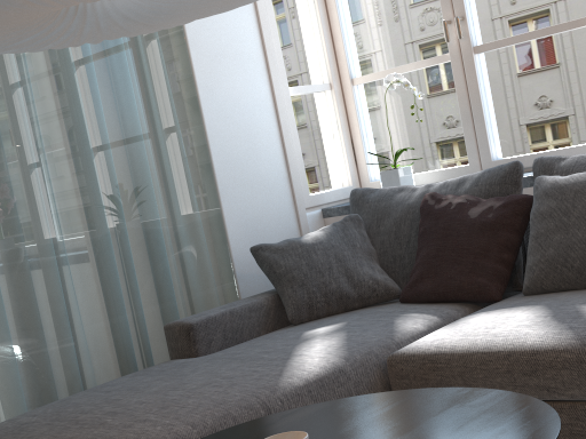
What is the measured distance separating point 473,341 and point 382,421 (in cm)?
96

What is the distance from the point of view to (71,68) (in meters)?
3.79

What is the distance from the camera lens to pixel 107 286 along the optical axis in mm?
3788

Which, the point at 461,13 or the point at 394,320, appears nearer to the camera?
the point at 394,320

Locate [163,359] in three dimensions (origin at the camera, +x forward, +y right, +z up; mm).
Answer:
(3942, -506, -548)

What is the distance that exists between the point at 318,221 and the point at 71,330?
1.46 meters

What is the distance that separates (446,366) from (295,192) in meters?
1.82

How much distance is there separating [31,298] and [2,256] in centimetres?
18

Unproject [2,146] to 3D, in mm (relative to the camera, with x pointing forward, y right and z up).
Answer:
(3540, -998, 248)

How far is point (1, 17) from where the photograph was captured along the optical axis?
2.22 m

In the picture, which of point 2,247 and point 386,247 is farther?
point 386,247

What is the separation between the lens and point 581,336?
2.70 meters

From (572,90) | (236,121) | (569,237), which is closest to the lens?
(569,237)

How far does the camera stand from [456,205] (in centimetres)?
375

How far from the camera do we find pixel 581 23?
4100 mm

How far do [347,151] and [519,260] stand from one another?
56.3 inches

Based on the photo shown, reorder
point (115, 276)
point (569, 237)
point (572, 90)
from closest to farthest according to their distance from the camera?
1. point (569, 237)
2. point (115, 276)
3. point (572, 90)

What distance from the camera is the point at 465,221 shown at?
3.67m

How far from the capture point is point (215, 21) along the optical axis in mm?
4369

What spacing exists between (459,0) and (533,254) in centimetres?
148

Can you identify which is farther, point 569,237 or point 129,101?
point 129,101

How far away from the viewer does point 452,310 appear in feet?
11.5

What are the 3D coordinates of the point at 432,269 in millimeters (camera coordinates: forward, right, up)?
(3682, 509, -183)
